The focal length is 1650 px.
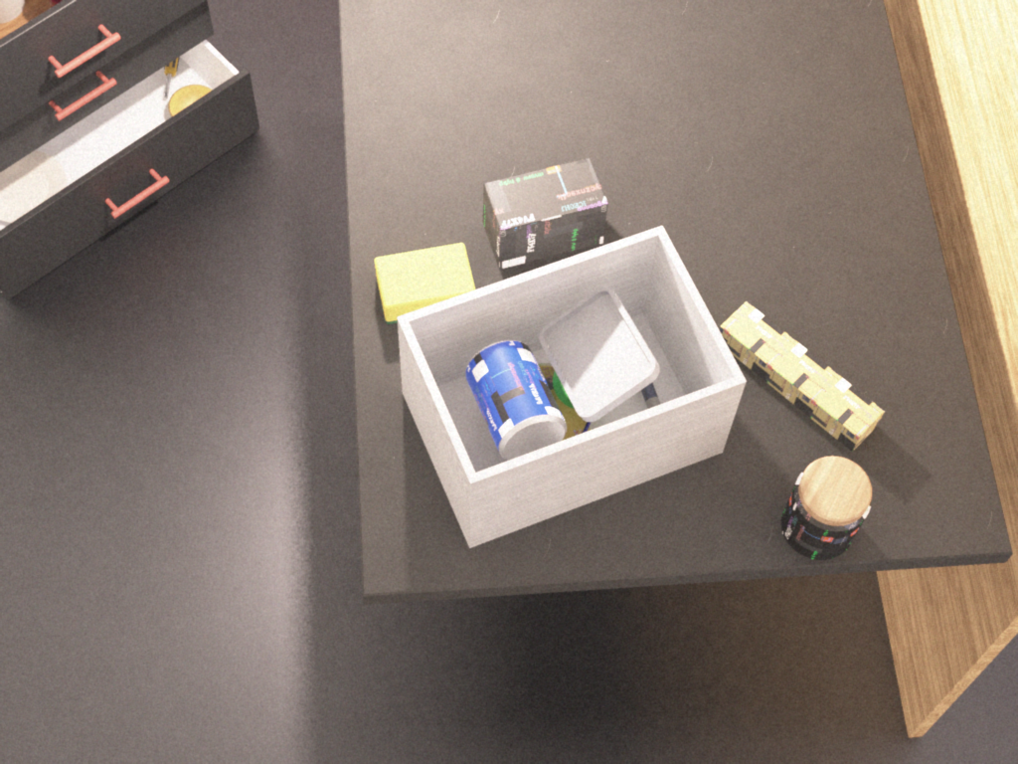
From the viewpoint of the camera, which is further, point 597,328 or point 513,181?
point 513,181

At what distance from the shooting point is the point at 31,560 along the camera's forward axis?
2493 millimetres

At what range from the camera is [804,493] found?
1.679 meters

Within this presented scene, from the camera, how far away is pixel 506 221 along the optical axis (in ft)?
6.065

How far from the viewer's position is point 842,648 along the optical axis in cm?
246.3

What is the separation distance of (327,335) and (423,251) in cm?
83.3

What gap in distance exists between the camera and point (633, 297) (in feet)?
6.064

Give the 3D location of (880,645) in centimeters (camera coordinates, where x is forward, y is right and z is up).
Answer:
(246.7, 55.5, -39.3)

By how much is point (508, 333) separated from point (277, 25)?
1378 mm

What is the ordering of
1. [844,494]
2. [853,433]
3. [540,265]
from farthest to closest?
[540,265], [853,433], [844,494]

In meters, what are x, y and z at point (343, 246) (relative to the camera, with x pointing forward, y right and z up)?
(2.764, -0.277, 0.227)

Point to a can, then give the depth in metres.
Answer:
[514, 399], 1.663 metres

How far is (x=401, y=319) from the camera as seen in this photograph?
168.7 cm

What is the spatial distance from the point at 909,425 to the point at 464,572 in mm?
524

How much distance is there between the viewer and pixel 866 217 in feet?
6.441

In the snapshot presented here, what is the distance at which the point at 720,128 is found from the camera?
2017 mm

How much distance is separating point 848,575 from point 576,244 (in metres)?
0.870

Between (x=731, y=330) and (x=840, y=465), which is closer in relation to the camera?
(x=840, y=465)
